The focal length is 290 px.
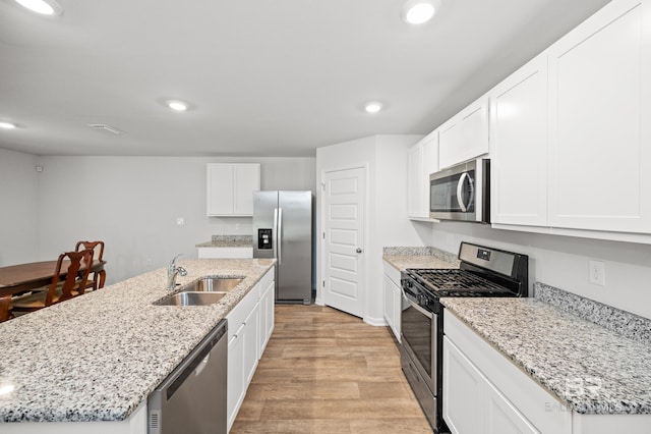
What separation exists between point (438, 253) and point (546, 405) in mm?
2558

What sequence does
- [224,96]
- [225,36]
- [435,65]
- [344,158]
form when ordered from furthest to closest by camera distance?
[344,158]
[224,96]
[435,65]
[225,36]

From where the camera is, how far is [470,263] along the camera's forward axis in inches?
97.5

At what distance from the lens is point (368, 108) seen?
8.98 ft

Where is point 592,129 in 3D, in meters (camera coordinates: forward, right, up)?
(1.12, 1.04, 0.34)

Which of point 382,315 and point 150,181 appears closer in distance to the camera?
point 382,315

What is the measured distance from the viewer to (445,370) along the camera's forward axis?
177 cm

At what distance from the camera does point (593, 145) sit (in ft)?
3.65

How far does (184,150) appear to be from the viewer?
15.6ft

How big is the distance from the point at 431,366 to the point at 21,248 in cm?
678

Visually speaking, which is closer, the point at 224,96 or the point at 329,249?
the point at 224,96

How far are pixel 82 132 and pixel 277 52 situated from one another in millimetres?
3433

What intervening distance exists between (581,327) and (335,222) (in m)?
3.09

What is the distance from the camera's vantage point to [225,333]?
1.57 m

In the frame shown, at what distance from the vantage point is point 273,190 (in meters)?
5.36

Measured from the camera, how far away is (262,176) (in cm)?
534

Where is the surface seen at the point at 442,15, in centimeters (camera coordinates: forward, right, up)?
(144, 59, 101)

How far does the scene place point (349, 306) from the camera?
400cm

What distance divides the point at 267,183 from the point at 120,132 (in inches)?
91.3

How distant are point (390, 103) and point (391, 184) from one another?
1.26m

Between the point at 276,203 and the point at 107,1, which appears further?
the point at 276,203

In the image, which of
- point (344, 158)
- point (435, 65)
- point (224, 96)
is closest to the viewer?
point (435, 65)

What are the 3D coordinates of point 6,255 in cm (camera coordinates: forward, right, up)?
(479, -533, -64)
